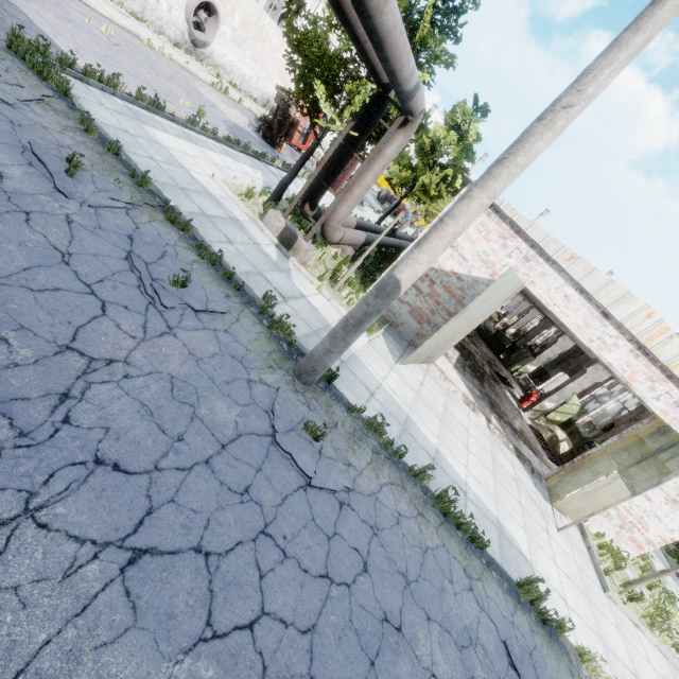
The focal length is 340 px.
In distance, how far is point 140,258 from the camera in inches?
223

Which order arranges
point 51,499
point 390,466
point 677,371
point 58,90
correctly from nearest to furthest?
1. point 51,499
2. point 390,466
3. point 58,90
4. point 677,371

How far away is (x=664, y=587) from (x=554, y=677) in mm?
11787

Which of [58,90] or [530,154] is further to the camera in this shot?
[58,90]

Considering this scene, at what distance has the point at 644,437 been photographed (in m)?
9.85

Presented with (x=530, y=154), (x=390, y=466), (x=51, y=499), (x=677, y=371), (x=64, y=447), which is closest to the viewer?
(x=51, y=499)

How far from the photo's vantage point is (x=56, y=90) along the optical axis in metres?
7.62

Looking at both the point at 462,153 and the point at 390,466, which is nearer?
the point at 390,466

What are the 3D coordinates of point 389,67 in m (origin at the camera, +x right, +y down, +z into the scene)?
(0.95, -5.12, 6.38)

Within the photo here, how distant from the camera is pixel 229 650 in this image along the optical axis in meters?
2.94

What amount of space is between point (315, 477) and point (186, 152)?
10.5 m

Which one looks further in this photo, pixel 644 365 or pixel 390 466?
pixel 644 365

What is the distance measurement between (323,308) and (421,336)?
450 cm

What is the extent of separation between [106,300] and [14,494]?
2.65 meters

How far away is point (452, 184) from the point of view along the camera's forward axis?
2091 centimetres

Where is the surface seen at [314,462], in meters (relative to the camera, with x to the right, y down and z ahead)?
(-0.38, 1.85, 5.14)

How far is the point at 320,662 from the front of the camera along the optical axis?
3.35 m

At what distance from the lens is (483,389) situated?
14.5 meters

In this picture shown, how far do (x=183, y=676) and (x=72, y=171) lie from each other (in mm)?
7058

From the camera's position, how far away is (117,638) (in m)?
2.54

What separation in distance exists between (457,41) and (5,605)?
44.8 feet

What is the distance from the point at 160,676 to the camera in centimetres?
256

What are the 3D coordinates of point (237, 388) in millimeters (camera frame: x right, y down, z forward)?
(-1538, 741, 5102)
